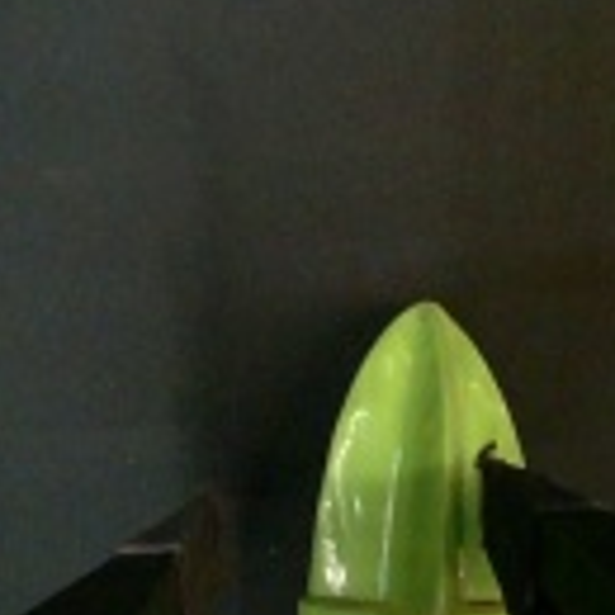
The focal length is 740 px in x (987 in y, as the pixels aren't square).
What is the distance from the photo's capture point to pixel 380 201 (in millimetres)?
157

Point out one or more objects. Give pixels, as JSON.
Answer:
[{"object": "starfruit", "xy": [409, 565]}]

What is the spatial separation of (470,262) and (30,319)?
0.093 meters

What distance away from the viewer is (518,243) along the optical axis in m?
0.160

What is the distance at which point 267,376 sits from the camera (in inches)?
6.38

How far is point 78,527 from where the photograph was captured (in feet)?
0.541

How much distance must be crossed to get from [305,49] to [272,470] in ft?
0.223

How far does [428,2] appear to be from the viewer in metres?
0.152

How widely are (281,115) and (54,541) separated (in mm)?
86

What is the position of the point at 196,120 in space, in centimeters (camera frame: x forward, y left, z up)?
(15.3, 2.2, 2.8)

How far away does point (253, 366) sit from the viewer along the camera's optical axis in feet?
0.530

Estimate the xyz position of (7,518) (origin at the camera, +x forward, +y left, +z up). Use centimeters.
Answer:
(16.4, 6.6, -3.5)

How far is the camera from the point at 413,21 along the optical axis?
152 millimetres

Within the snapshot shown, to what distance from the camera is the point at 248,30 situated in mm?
151

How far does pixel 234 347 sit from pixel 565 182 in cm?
7.6
